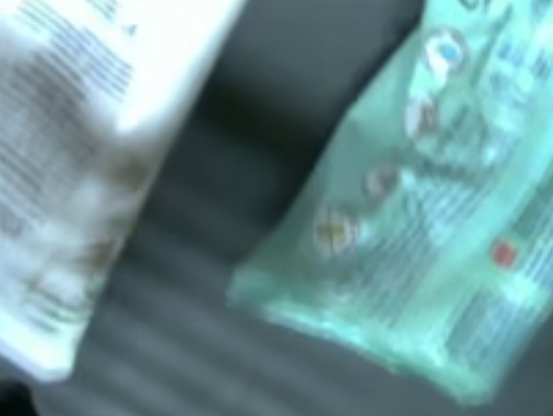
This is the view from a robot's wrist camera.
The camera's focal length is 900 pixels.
Pixel column 279, row 395 has a depth from the camera of 27.9 cm.
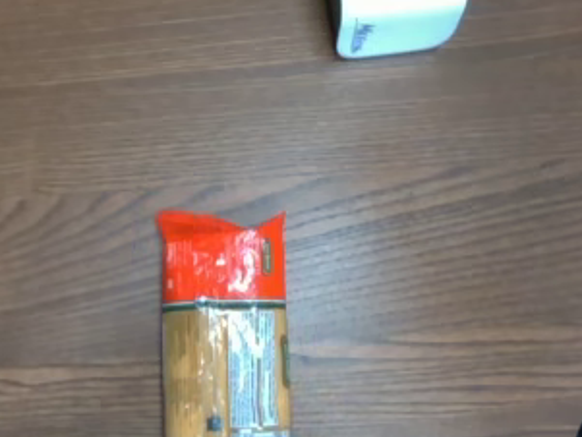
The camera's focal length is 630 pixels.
Pixel column 370, row 327 has a depth from the camera of 45.4 cm.
